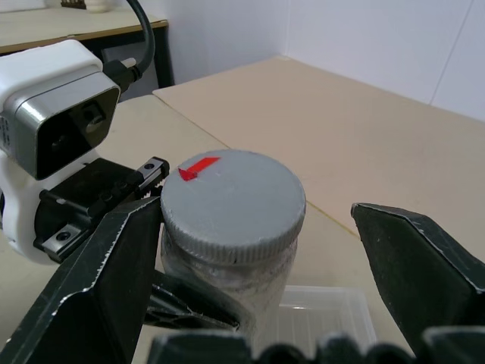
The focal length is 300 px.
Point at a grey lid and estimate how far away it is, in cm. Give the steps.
Pixel: (238, 214)
Edges: (161, 207), (305, 207)
Size in the image = 305 − 161 = 144 px
Physical size ≈ 4.6 cm
Distance from the camera = focal length × physical size / size in the image = 300 × 4.6 / 144 = 9.6 cm
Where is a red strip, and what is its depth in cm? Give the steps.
Pixel: (187, 174)
Edges: (180, 176), (218, 159)
Size in the image = √((218 − 180)² + (176 − 159)²) = 42 px
Physical size ≈ 1.5 cm
Distance from the camera = focal length × physical size / size in the image = 300 × 1.5 / 42 = 10.7 cm
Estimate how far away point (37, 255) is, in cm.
14.3
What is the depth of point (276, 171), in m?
0.105
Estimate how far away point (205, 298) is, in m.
0.106
